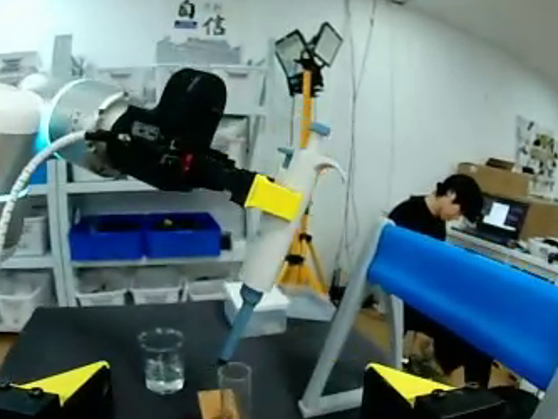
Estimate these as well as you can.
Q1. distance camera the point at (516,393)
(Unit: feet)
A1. 3.1

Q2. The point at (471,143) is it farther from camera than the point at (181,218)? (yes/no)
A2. yes

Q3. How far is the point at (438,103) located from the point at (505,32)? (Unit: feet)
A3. 4.1

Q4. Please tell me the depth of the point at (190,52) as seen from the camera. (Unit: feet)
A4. 7.3

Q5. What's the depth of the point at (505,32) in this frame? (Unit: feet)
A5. 9.1

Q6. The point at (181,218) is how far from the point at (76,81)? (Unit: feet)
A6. 6.4

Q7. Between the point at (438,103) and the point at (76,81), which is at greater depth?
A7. point at (438,103)

